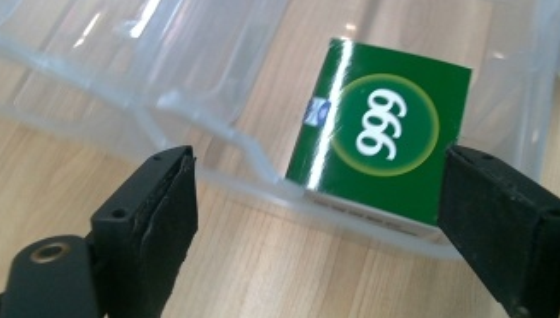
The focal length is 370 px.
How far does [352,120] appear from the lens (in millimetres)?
194

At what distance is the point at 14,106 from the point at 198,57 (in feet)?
0.560

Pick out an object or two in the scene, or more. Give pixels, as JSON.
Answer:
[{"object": "green carton", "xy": [379, 142]}]

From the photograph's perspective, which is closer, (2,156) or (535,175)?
(535,175)

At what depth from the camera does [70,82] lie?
0.327m

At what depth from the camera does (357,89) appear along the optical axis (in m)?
0.198

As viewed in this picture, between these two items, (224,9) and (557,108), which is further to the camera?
(224,9)

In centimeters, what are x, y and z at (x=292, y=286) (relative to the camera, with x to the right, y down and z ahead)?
(0.8, 8.3, 24.6)

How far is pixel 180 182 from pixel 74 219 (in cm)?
23.7

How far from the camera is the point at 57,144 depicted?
0.305m

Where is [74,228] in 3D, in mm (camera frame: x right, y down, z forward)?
(-155, 52, 278)

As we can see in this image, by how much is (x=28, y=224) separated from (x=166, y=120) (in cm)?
13.2

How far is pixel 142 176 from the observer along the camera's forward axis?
0.083m

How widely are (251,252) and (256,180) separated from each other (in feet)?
0.168

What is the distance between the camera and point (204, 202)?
27.2cm

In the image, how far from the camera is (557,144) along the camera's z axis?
253mm

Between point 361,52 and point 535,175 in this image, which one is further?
point 535,175

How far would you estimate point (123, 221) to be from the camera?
6.7cm
